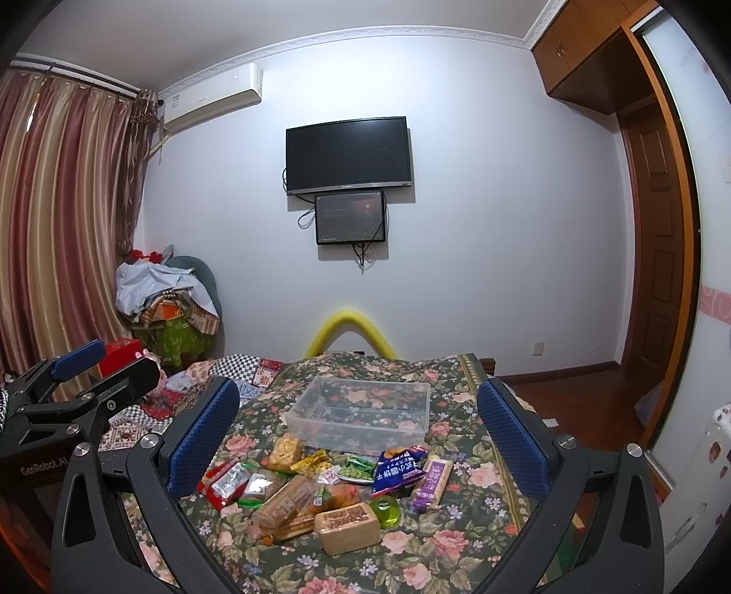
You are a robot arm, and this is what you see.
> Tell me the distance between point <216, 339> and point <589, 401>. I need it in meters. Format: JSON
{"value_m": 2.63}
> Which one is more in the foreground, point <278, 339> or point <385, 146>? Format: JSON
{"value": "point <385, 146>"}
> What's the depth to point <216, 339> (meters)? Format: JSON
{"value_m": 1.87}
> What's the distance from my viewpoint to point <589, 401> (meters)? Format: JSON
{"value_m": 1.29}
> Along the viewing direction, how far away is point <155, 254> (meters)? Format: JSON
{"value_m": 1.72}
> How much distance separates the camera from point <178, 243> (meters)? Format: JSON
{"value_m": 1.77}
